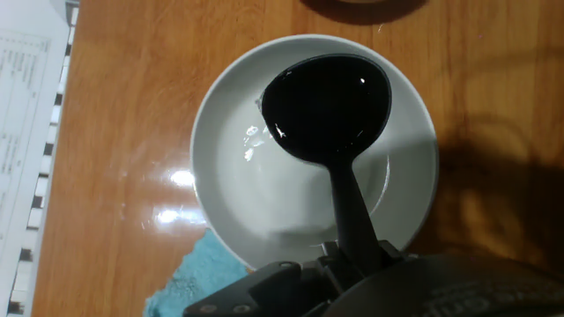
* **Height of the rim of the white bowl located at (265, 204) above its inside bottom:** 0.074 metres
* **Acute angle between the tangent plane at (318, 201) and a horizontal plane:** 4°
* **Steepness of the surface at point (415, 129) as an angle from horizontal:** 75°
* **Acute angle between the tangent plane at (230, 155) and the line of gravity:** 41°
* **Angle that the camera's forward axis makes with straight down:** 6°
